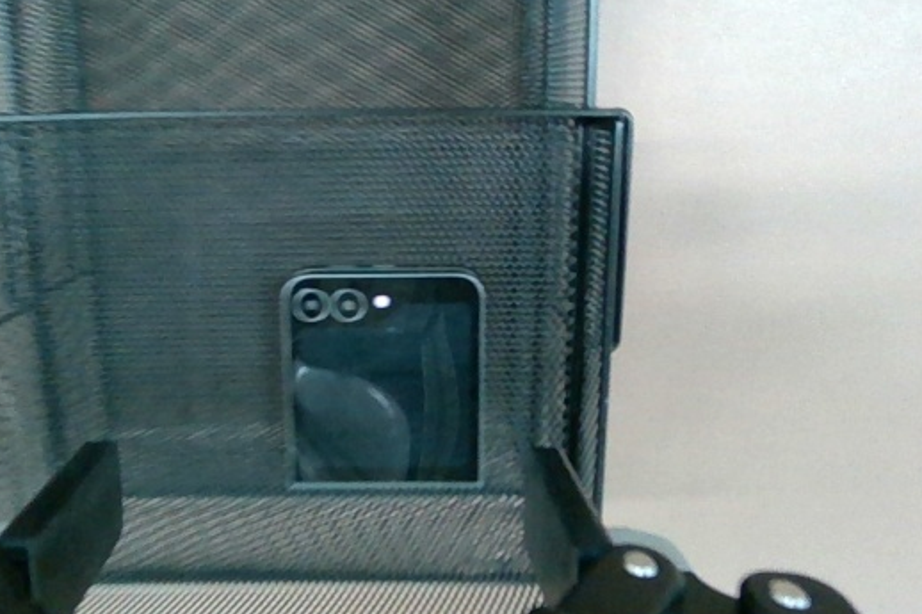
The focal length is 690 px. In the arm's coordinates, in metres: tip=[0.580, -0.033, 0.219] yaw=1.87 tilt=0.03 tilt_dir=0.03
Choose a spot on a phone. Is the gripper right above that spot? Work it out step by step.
Phone: at (383, 344)
Spot straight below the gripper: (344, 341)
Gap right in the image ≈ 0.014 m
Gap up in the image ≈ -0.001 m
Image right, in the arm's axes = (cos(yaw), sin(yaw)) = (cos(1.87), sin(1.87)) = (-0.295, 0.956)
Image up, in the arm's axes = (-sin(yaw), cos(yaw)) = (-0.956, -0.295)
Move = gap right × image right + gap up × image up = 0.014 × (-0.295, 0.956) + (-0.001) × (-0.956, -0.295) = (-0.003, 0.014) m
Goal = tip + move = (0.580, -0.033) + (-0.003, 0.014) = (0.577, -0.019) m
Length of the move = √((-0.003)² + 0.014²) = 0.014 m
Lined up (within 0.02 m)? 0.014 < 0.02, so yes
